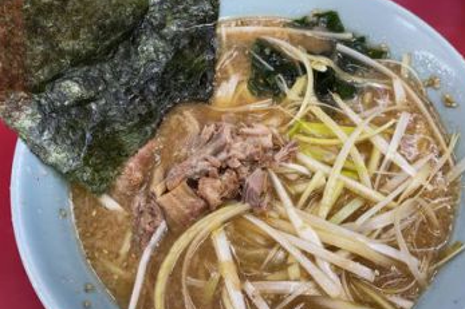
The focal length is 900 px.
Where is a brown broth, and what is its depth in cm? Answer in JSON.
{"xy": [245, 244], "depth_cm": 38.0}
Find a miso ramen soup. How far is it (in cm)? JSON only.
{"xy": [282, 201], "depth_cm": 38.3}
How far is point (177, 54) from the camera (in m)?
0.402
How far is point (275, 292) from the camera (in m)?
0.367
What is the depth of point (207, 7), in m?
0.398
